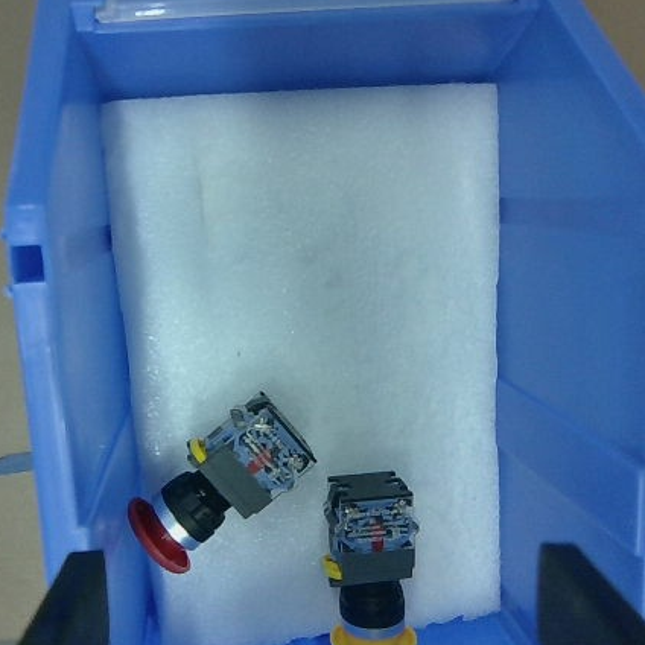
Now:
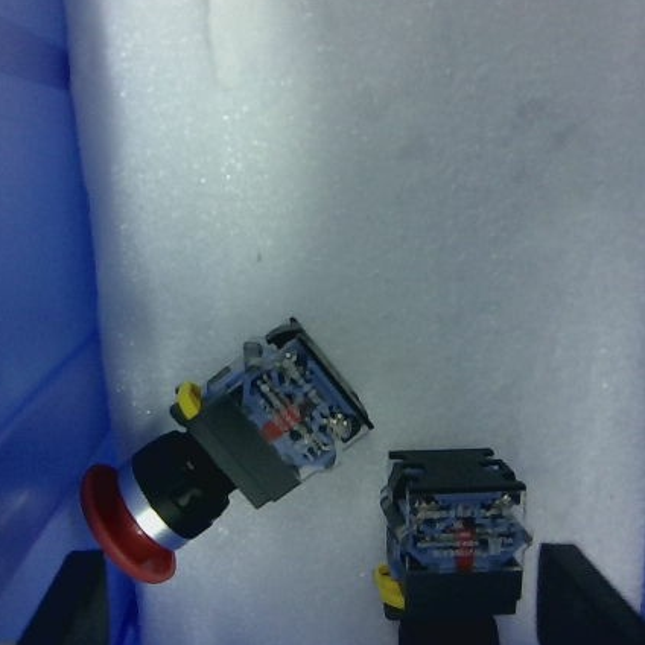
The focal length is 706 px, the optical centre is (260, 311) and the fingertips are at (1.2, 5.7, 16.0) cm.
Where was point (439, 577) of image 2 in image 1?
[362, 556]
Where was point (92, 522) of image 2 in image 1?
[138, 533]
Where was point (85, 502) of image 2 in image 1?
[133, 521]
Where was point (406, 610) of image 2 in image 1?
[343, 580]
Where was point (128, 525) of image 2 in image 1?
[163, 534]
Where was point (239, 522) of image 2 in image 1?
[229, 532]
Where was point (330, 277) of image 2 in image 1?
[284, 364]
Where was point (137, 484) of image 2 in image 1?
[167, 507]
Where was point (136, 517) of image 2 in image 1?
[168, 529]
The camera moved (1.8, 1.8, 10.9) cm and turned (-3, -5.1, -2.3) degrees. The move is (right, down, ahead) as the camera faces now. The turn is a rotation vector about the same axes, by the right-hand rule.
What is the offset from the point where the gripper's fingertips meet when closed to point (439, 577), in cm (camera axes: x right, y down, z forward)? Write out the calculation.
Match in image 1: (362, 556)
Lens distortion: small
Corrected for the turn = (362, 556) rotated by (3, 5.1, 2.3) degrees = (416, 524)
Shift in y = 524 - 577 = -53 px
Pixels from centre = 524 - 311 = 213 px
Depth = (focal length * move down - pixels from centre * move ahead) / shift = (706 * 1.8 - 213 * 10.9) / (-53) = (1270.8 - 2321.7) / (-53) = -1050.9 / (-53) = 19.8 cm
Right of the camera = (x - centre x) * depth / focal length = (439 - 260) * 19.8 / 706 = 5.0 cm
Down from the camera = (y - centre y) * depth / focal length = (577 - 311) * 19.8 / 706 = 7.5 cm
Offset = (right, down, depth) - fingertips = (5.0, 7.5, 19.8) - (1.2, 5.7, 16.0) = (3.8, 1.8, 3.8) cm
Is that point where the fingertips would close? no
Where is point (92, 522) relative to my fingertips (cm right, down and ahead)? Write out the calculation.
Match in image 1: (138, 533)
Lens distortion: small
Corrected for the turn = (138, 533) rotated by (3, 5.1, 2.3) degrees = (195, 487)
Shift in x = 195 - 92 = 103 px
Pixels from centre = 195 - 260 = -65 px
Depth = (focal length * move right - pixels from centre * move ahead) / shift = (706 * 1.8 - (-65) * 10.9) / 103 = (1270.8 - (-708.5)) / 103 = 1979.3 / 103 = 19.2 cm
Right of the camera = (x - centre x) * depth / focal length = (92 - 260) * 19.2 / 706 = -4.6 cm
Down from the camera = (y - centre y) * depth / focal length = (522 - 311) * 19.2 / 706 = 5.7 cm
Offset = (right, down, depth) - fingertips = (-4.6, 5.7, 19.2) - (1.2, 5.7, 16.0) = (-5.8, 0.0, 3.2) cm
Is that point where the fingertips would close? no
